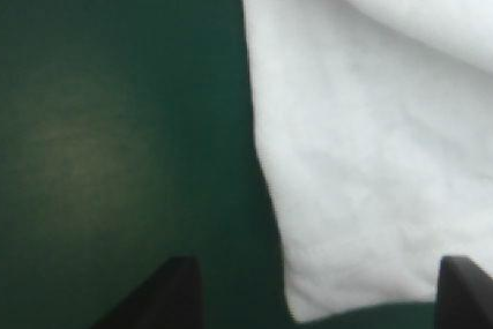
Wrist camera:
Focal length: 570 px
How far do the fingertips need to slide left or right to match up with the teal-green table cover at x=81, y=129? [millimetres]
That's 58 millimetres left.

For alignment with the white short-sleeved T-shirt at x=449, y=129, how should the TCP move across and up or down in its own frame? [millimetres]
Move the gripper 31 millimetres right and 26 millimetres up.

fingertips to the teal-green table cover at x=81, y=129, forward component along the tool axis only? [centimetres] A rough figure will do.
That'd be 3 centimetres.

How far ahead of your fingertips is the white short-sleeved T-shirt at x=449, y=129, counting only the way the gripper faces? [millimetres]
Looks like 31 millimetres.

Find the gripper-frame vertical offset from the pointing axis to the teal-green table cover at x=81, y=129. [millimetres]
For the arm to point straight at the teal-green table cover at x=81, y=129, its up/down shift in gripper coordinates is 27 millimetres up.

